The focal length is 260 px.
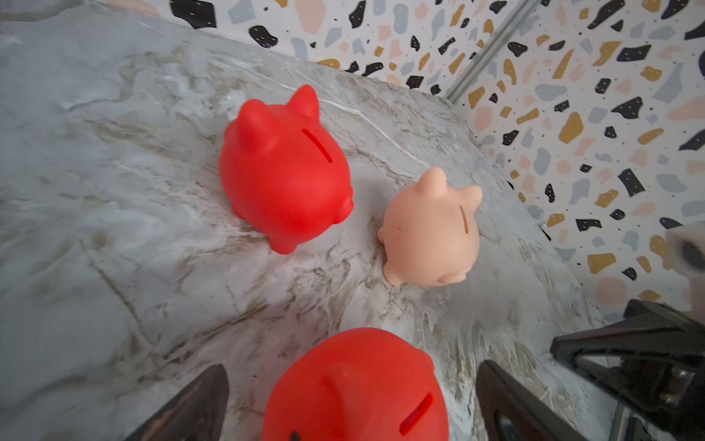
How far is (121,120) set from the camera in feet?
0.80

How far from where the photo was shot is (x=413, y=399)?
133mm

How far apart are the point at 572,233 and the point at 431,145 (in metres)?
0.41

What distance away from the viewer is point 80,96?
9.33 inches

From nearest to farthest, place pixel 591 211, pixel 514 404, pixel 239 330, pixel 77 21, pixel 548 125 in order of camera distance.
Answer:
pixel 514 404 → pixel 239 330 → pixel 77 21 → pixel 591 211 → pixel 548 125

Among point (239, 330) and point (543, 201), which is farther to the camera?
point (543, 201)

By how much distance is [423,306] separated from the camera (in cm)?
31.2

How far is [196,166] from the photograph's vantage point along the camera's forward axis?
10.15 inches

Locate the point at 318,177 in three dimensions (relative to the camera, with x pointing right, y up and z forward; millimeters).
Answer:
(-26, 30, 199)

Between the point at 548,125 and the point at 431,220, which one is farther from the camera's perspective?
the point at 548,125

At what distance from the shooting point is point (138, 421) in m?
0.15

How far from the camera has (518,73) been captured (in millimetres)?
667

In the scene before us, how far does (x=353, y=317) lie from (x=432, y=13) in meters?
0.60

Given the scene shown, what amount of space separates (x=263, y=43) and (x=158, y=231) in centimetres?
37.4

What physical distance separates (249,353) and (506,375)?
18.2cm

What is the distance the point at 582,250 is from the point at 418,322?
560mm

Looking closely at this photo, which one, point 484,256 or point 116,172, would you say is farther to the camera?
point 484,256

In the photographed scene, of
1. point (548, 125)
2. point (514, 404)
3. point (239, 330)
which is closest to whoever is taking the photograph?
point (514, 404)

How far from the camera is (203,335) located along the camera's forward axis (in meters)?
0.19

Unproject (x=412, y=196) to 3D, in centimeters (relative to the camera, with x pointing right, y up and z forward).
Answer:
(6.3, 2.3, 27.6)

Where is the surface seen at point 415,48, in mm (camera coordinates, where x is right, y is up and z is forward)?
(145, 367, 604)

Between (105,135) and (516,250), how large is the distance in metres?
0.62

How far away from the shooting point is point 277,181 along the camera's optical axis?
0.631 ft
